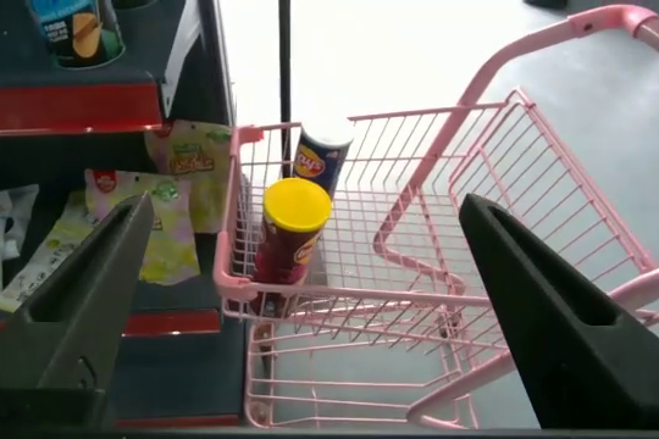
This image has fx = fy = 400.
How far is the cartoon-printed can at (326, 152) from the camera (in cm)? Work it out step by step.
Real span: about 5.8 cm
Opposite edges: (300, 143), (343, 159)
Span in pixels = sqrt((343 - 300)^2 + (159 - 143)^2) = 46 px
Depth = focal length * real span / span in pixels = 400 * 5.8 / 46 = 50.4 cm
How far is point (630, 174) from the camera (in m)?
1.648
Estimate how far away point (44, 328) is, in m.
0.074
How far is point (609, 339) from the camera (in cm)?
7.1
